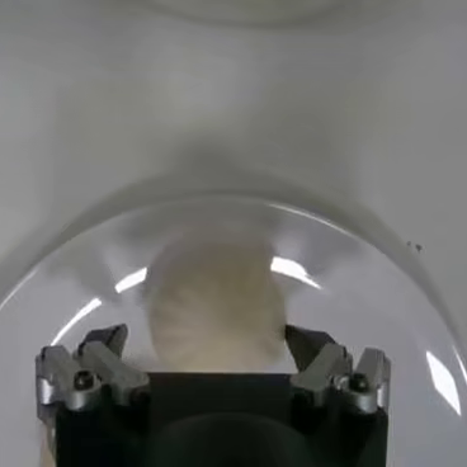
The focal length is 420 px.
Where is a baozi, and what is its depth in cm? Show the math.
Position in the image: (212, 305)
Endpoints: (144, 303), (284, 303)
Span in pixels = 284 - 144 = 140 px
Actual span ≈ 8.4 cm
Distance from the camera = focal length × actual span / span in pixels = 420 × 8.4 / 140 = 25.2 cm
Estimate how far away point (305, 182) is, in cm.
26.2
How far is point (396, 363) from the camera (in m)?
0.254
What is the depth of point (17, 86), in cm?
24.9
